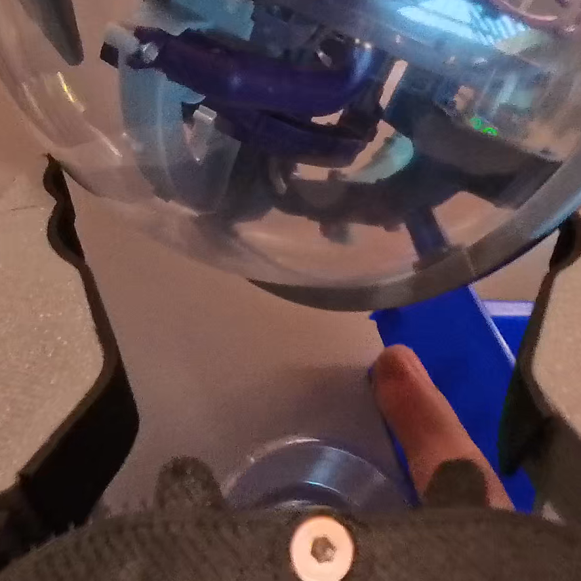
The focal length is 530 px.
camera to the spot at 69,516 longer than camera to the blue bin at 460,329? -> No.
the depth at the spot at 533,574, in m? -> 0.053 m.
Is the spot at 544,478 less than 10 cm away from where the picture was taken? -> Yes.
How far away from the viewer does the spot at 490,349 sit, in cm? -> 22.2 cm.
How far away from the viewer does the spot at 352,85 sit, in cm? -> 8.2 cm.
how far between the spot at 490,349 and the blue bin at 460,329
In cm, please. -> 1.9 cm.
